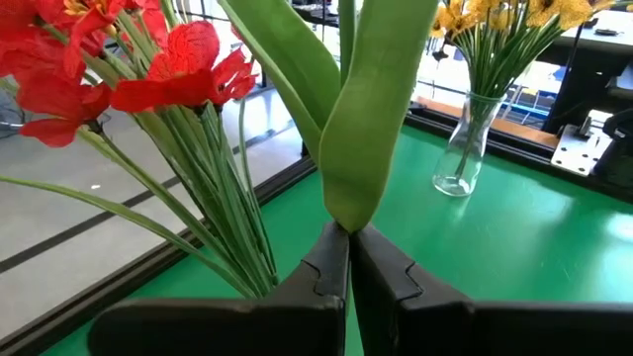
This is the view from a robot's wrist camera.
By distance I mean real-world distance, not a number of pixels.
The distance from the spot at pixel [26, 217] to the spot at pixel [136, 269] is 186.7 centimeters.
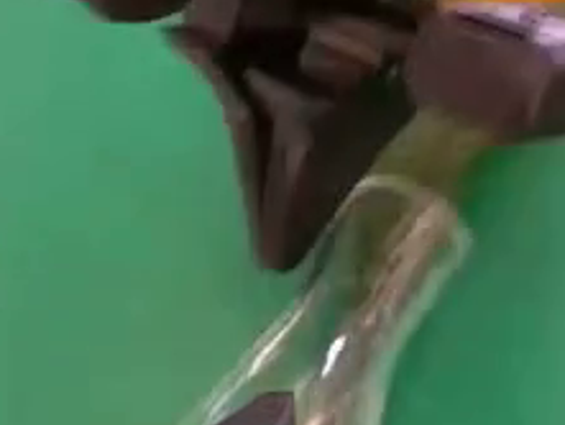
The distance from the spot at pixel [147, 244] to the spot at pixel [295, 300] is 7.1 centimeters.
